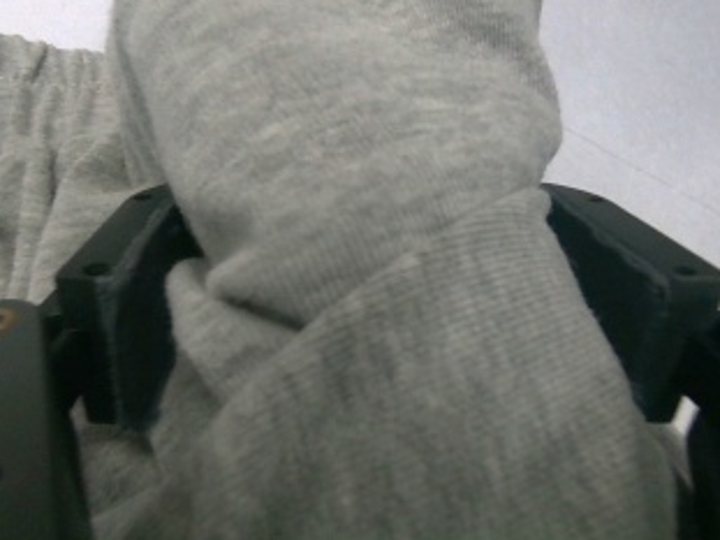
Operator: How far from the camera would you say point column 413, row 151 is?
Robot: Roughly 7.6 cm.
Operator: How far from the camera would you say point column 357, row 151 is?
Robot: Roughly 7.6 cm.
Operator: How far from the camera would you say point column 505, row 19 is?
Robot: Roughly 9.3 cm.
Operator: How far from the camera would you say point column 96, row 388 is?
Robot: Roughly 7.6 cm.
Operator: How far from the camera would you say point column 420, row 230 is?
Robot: Roughly 7.1 cm.
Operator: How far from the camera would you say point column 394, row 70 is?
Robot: Roughly 8.4 cm.
